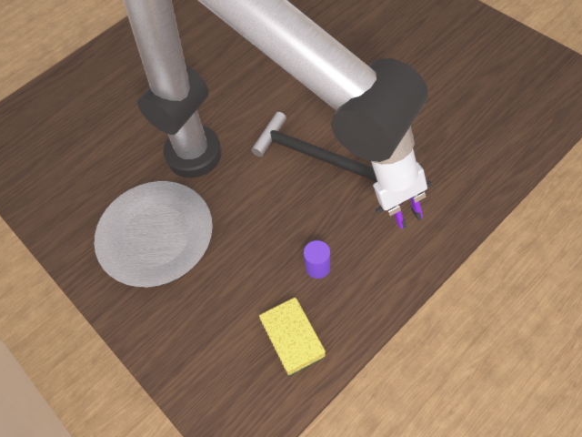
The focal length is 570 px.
Q1. Quick check: how far is the point at <195, 128> from the point at <160, 269> (cm)? Roughly is fine. Digits only.
A1. 29

Q2. What's the distance from my viewpoint to the plate at <153, 234> (cm)? Roughly is fine. Digits only.
A2. 116

Q3. what depth is the sponge at <292, 336> at
Answer in cm. Roughly is fine. Digits only.
A3. 100

